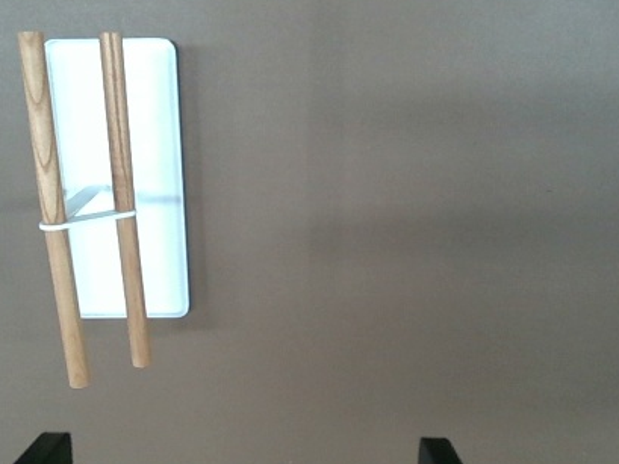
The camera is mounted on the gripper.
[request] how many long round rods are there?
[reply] there are two long round rods.
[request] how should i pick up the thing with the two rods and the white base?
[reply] grip one of the rods gently and lift slowly
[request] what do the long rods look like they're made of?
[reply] they look like they're made of wood.
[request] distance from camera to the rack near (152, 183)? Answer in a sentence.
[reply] From where the picture was taken, the rack near (152, 183) is about 493mm away.
